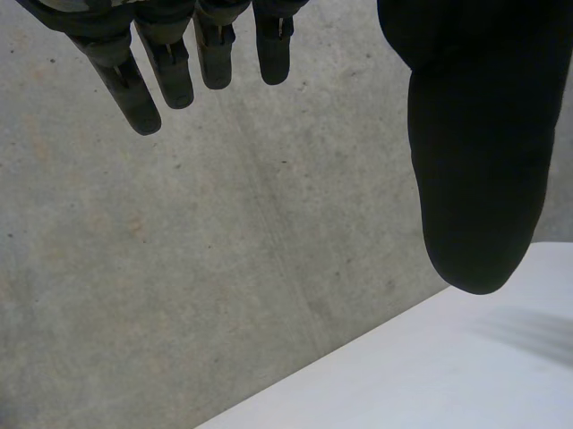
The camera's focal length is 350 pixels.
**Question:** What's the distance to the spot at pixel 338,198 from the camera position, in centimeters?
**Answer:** 79.3 centimeters.

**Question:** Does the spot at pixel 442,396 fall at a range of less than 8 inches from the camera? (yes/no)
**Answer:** No.

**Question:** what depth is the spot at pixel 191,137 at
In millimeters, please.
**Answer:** 704 millimeters.

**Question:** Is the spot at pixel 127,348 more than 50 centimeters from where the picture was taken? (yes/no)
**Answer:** Yes.

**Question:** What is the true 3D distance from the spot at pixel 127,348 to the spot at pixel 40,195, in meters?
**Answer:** 0.321 meters.

